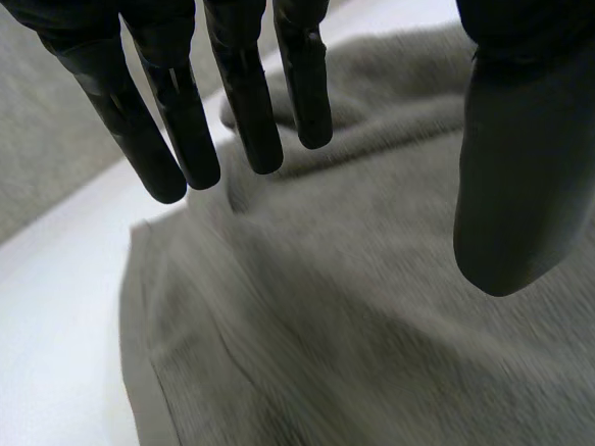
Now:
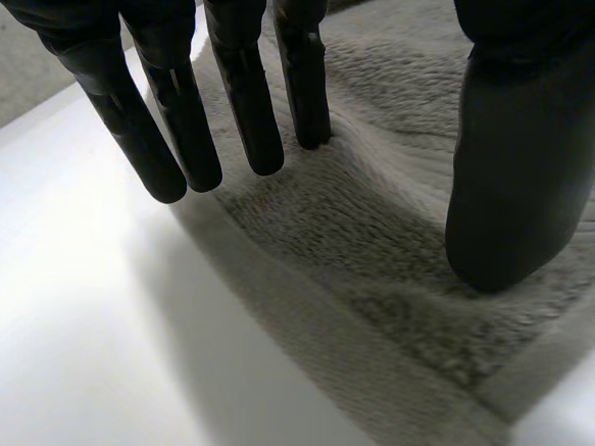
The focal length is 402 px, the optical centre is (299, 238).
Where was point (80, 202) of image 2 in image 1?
[63, 397]
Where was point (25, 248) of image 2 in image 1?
out of view
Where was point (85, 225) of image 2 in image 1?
[67, 434]
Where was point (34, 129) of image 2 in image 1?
[23, 267]
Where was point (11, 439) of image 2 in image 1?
out of view
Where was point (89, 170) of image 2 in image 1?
[73, 350]
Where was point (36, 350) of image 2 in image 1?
out of view
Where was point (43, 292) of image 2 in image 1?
out of view
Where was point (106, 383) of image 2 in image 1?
out of view
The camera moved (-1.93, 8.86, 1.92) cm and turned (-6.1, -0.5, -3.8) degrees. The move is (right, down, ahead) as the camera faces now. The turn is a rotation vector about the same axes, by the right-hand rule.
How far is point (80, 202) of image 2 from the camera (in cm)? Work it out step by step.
Same point in image 1: (63, 397)
Lens distortion: small
With the camera's turn undone = (63, 397) rotated by (6.1, 0.5, 3.8) degrees = (67, 334)
Parallax in y = 334 − 202 = 132 px
Pixels from centre = 334 − 238 = 96 px
Depth = (focal length × move down − pixels from centre × move ahead) ÷ parallax = (402 × 8.86 − 96 × 1.92) ÷ 132 = (3561.72 − 184.32) ÷ 132 = 3377.4 ÷ 132 = 25.6 cm
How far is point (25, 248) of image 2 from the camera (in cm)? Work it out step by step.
Same point in image 1: out of view, so can't triangulate
Estimated depth ≈ 23.7 cm
